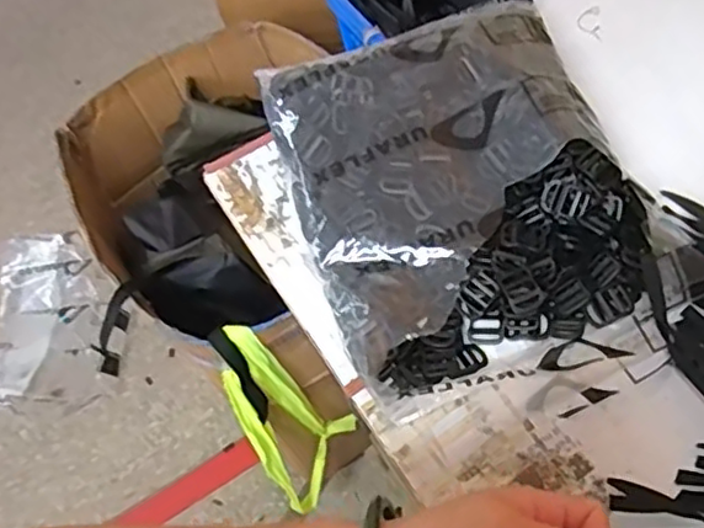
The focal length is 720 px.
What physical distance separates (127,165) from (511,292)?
846mm

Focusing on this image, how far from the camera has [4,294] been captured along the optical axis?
153.0 cm

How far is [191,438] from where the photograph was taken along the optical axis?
1366 mm

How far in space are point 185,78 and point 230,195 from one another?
0.593 m

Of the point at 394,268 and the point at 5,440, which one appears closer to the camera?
the point at 394,268

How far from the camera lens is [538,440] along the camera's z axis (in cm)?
48.6

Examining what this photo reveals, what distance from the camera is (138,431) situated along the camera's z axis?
54.93 inches

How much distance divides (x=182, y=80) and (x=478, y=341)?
821 mm

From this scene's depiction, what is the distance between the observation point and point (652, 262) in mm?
491

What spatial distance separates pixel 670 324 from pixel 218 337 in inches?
21.19

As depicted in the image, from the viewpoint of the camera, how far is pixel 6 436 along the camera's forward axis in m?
1.436

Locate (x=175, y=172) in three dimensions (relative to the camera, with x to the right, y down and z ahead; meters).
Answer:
(-0.265, -0.139, 1.213)

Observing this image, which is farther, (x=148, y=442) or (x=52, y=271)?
(x=52, y=271)

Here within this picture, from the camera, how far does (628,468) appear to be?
46.1cm

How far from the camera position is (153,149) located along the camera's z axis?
1232mm

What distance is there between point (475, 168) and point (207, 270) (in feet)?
1.924

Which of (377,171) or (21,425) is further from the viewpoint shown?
(21,425)

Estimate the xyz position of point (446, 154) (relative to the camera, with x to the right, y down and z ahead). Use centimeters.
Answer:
(7.7, -8.8, 58.2)

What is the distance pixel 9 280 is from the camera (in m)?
1.529

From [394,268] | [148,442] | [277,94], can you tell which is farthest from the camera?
[148,442]

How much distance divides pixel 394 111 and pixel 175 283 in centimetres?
55.7

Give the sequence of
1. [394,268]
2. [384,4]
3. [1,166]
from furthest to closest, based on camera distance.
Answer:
[1,166] → [384,4] → [394,268]

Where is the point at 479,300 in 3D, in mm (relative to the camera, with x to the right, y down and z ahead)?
(98, 28, 544)
